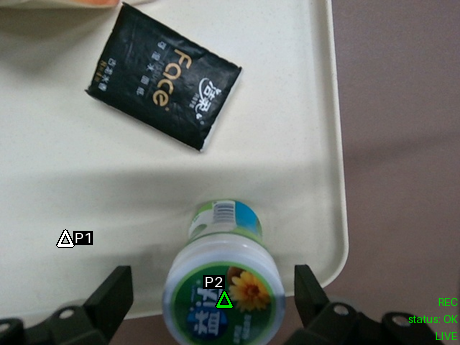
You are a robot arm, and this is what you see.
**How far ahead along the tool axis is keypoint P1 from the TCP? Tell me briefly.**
45 millimeters in the pointing direction.

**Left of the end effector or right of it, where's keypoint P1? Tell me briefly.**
Left, judging by the image.

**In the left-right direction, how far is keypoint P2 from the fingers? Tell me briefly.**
From here, 6 millimeters to the right.

